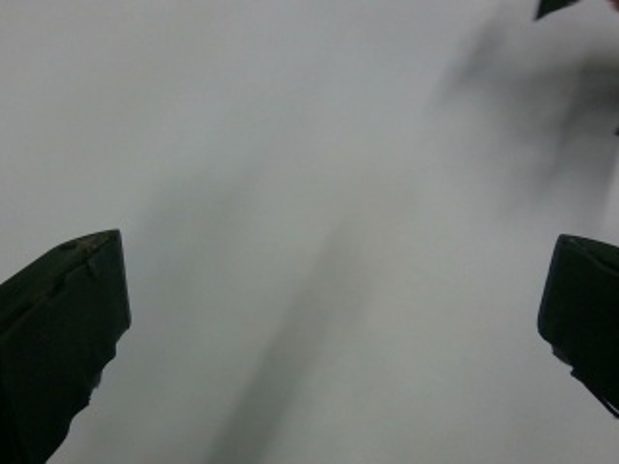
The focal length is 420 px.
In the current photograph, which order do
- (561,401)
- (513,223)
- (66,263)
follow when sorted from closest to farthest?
(66,263) → (561,401) → (513,223)

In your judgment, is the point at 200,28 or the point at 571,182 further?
the point at 200,28

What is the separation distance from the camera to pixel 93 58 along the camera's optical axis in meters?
0.28

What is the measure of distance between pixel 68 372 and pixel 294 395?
155 mm

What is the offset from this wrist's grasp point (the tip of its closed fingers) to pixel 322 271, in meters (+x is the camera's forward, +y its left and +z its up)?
(0.123, -0.001, -0.015)

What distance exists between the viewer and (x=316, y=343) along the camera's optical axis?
22.0cm

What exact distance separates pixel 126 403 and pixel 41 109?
190 millimetres

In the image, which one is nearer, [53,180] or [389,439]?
[389,439]

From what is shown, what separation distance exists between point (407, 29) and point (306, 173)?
0.15m

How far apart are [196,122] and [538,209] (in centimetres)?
22.5

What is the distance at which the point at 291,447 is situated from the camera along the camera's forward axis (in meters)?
0.20

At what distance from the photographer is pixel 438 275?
9.59 inches

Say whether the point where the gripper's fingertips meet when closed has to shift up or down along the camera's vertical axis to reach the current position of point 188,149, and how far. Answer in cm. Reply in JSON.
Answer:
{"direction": "up", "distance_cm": 5.9}

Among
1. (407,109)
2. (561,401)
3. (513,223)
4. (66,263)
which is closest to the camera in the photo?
(66,263)

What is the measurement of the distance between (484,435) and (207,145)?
8.78 inches

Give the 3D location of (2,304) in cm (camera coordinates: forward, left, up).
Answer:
(6.1, 4.6, -1.1)

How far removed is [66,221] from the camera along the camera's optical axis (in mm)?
231

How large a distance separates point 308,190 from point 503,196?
0.12m

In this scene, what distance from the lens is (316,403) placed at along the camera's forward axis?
0.21m

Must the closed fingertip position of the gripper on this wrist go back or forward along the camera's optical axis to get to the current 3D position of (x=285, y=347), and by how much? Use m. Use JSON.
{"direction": "forward", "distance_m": 0.104}

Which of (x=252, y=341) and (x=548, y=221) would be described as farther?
(x=548, y=221)

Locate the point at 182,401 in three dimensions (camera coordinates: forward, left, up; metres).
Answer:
(0.201, 0.062, -0.082)

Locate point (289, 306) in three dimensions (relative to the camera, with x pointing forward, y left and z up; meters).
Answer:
(0.226, 0.011, -0.040)

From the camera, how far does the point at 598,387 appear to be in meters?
0.07

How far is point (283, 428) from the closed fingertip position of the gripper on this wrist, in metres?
0.12

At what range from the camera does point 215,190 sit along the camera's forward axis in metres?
0.25

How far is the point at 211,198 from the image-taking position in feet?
0.81
